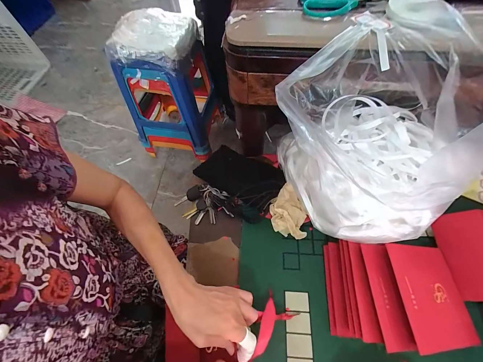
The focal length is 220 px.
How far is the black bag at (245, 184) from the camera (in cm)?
49.9
